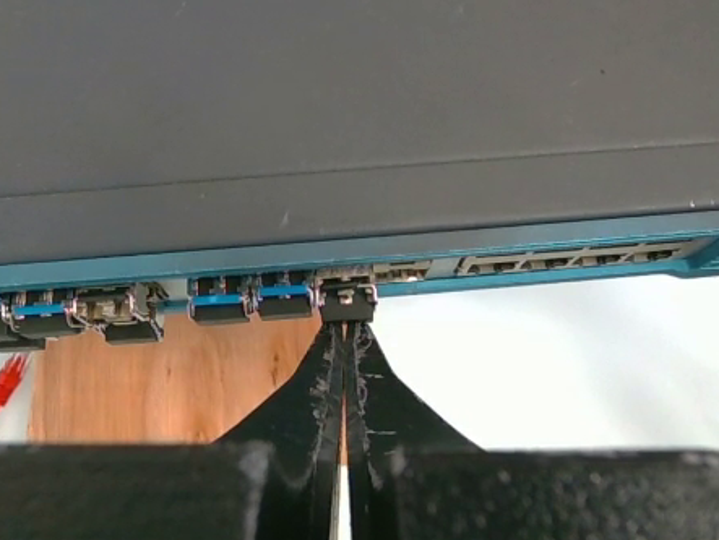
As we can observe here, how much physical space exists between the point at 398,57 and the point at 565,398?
34.9cm

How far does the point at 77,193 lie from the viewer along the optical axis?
0.459ft

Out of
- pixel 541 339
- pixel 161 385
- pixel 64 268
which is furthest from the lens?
pixel 541 339

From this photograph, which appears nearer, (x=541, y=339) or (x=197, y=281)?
(x=197, y=281)

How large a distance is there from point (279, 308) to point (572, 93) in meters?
0.085

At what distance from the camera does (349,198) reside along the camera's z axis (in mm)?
140

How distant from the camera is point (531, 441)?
0.431 m

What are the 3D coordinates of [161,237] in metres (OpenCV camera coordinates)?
(-0.043, -0.007, 0.137)

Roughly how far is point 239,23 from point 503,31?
64mm

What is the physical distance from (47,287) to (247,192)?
0.162 feet

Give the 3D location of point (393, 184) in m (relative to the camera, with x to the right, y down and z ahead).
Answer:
(0.008, -0.019, 0.141)

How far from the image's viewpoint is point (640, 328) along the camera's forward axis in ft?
1.506

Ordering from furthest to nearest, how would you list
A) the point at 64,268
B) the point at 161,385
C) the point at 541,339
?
1. the point at 541,339
2. the point at 161,385
3. the point at 64,268

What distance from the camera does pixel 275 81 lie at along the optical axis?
5.84 inches

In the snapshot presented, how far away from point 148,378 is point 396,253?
331 mm

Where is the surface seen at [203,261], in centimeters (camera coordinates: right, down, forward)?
(-3.4, -0.2, 13.7)

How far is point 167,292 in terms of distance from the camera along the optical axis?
0.155 metres

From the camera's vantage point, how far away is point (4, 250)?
0.447 ft

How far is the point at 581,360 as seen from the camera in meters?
0.450

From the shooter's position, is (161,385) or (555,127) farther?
(161,385)

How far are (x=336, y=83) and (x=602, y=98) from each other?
6.2cm

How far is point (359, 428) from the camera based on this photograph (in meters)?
0.086

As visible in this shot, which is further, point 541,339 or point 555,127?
point 541,339
